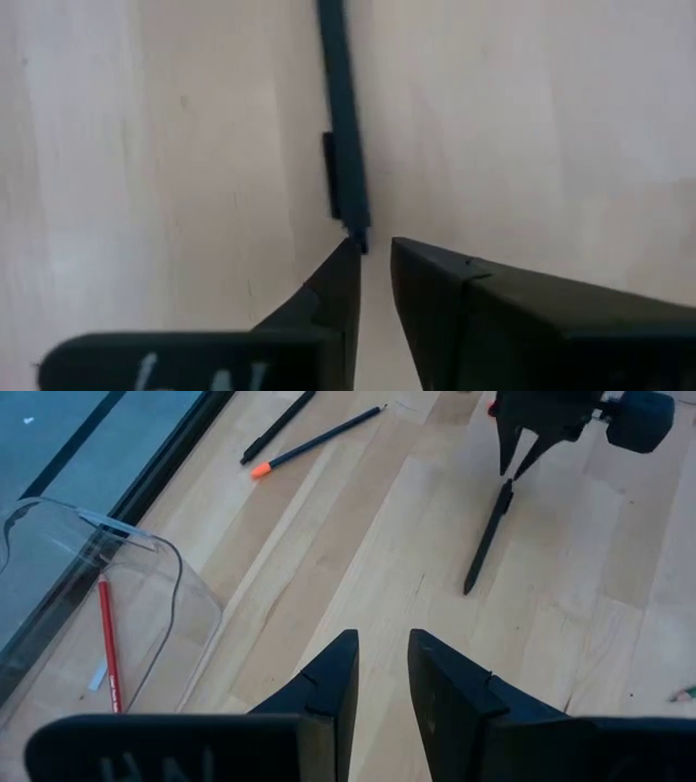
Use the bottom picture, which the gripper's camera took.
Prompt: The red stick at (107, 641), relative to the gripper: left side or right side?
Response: left

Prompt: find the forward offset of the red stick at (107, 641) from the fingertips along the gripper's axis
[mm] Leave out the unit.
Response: 212

